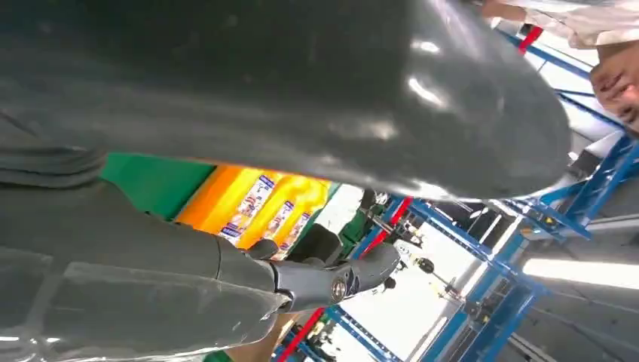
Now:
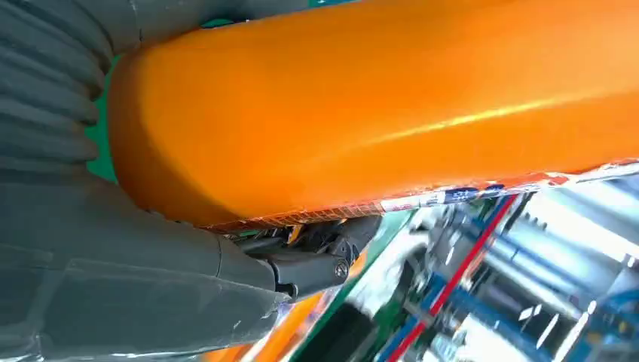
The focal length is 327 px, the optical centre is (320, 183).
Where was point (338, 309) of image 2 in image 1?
[308, 231]
